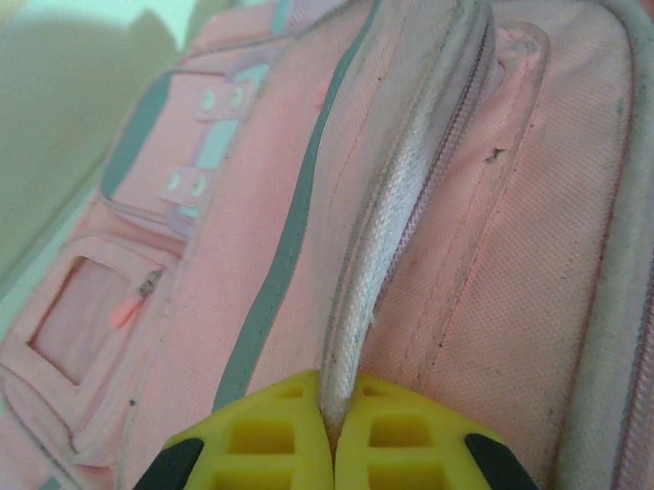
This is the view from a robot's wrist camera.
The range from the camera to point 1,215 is 37.5 centimeters.
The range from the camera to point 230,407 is 7.4 centimeters.
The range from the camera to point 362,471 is 5.5 centimeters.
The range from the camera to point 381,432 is 7.0 centimeters.
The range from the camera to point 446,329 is 9.1 centimeters.
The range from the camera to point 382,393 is 7.9 centimeters.
